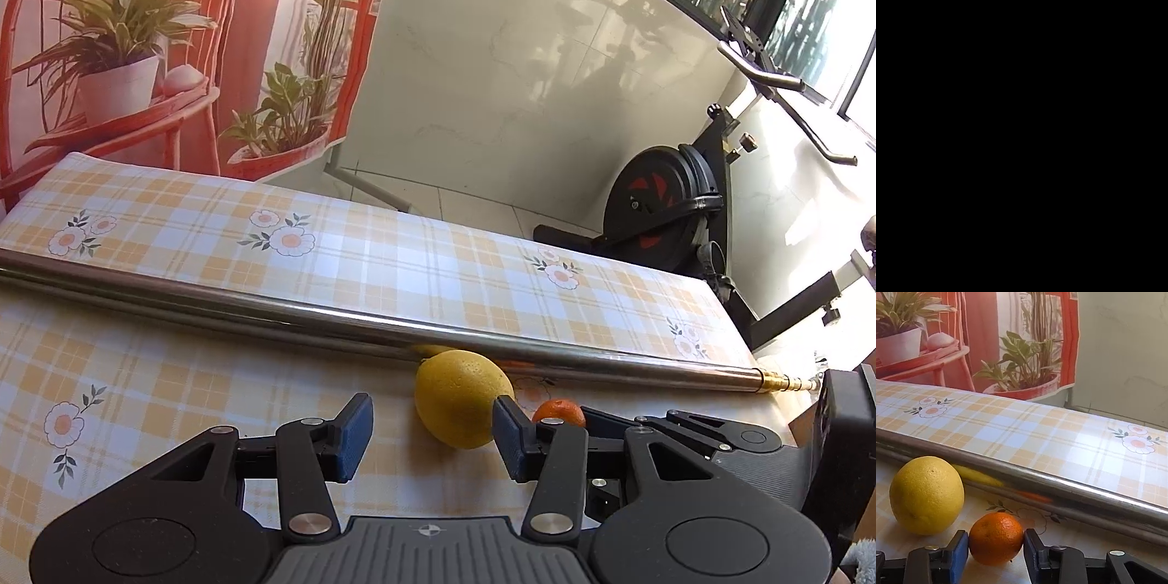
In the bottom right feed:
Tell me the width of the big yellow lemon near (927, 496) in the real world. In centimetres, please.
Looks like 5.4 centimetres.
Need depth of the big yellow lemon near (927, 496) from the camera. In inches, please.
The camera is 6.6 inches from the big yellow lemon near (927, 496).
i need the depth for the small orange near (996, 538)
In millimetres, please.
Around 132 millimetres.
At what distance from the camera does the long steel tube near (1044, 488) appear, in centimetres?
Its depth is about 19.0 centimetres.
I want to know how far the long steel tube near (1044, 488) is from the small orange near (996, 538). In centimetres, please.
They're about 7.1 centimetres apart.
